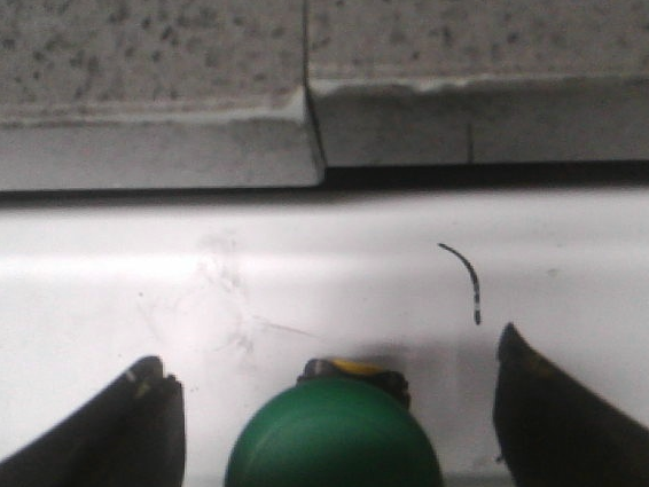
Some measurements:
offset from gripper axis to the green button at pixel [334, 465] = 1 mm to the left; 1 mm down.
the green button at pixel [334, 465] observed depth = 99 mm.
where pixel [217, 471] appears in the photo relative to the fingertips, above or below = Below.
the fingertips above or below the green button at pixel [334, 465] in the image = Above.
